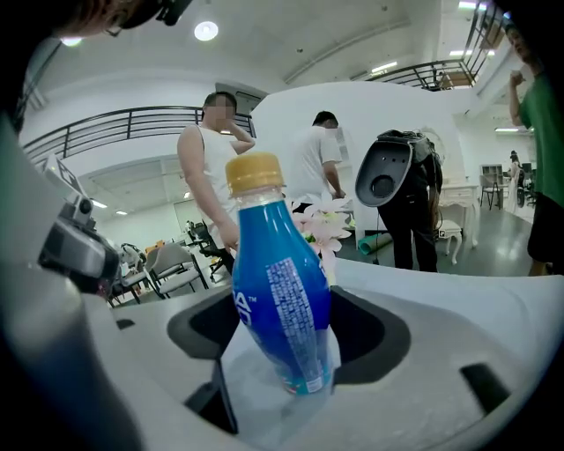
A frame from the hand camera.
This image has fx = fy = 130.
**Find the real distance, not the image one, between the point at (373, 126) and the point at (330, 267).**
~245.4 centimeters.

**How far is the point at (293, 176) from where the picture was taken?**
~113.4 centimeters.

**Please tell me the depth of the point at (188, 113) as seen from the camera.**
~216.1 centimeters.

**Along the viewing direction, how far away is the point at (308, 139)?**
~97.8 centimeters.

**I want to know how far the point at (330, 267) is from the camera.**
~20.1 centimeters.

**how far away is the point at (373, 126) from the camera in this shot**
~156.8 centimeters.

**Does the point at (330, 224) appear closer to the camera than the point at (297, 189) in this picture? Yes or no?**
Yes.

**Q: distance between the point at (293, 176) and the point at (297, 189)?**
~12.9 centimeters.

